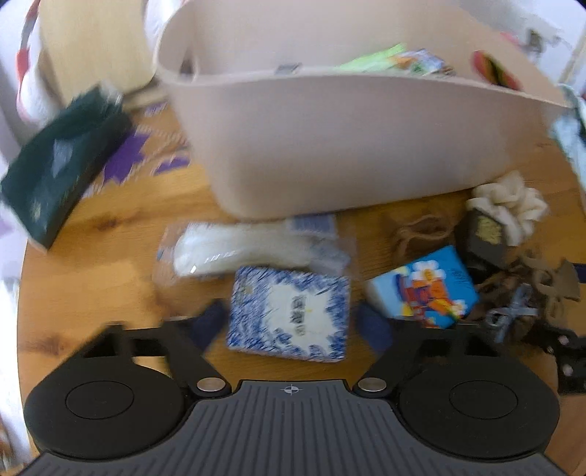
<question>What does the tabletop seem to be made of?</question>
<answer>It seems to be made of wood, as a grain pattern shows on its surface.</answer>
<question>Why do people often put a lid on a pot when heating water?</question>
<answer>A lid keeps the heat in, so the water boils sooner.</answer>
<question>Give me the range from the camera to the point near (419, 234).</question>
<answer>The point near (419, 234) sits about 17.3 centimeters away.</answer>
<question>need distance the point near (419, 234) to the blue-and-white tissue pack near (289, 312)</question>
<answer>About 10.4 centimeters apart.</answer>
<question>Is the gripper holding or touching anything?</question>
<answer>Possibly a small patterned packet between its fingertips</answer>
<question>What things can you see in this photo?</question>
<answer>There is a pale bin, a blue-and-white patterned packet, a clear wrapped white item, a small blue item with a colourful picture, a cream fabric-like item, some dark and brown small items, and a black gripper on a wooden table.</answer>
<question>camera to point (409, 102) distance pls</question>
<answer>That's 9.4 centimeters.</answer>
